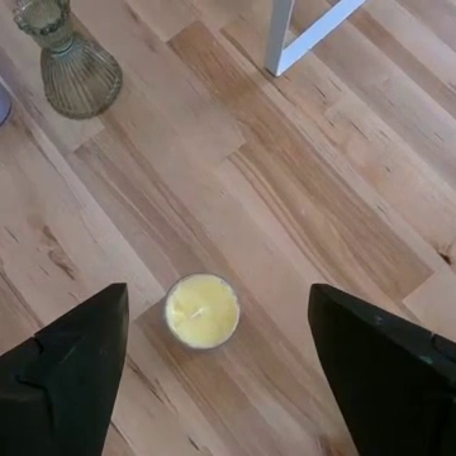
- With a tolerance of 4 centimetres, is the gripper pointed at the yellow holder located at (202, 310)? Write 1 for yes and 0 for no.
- 0
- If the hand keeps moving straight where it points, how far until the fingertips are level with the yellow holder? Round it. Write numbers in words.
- Fourteen centimetres.
